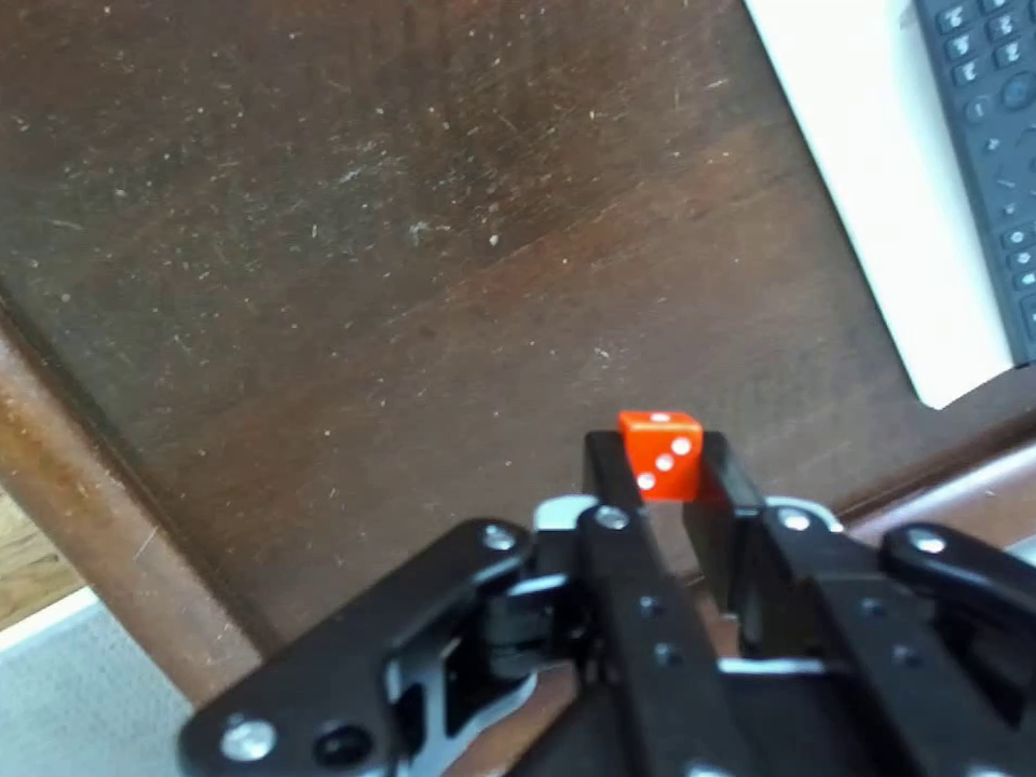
**Depth-wise, which is further back, the grey remote at column 1031, row 181 or the orange die at column 663, row 458?**
The grey remote

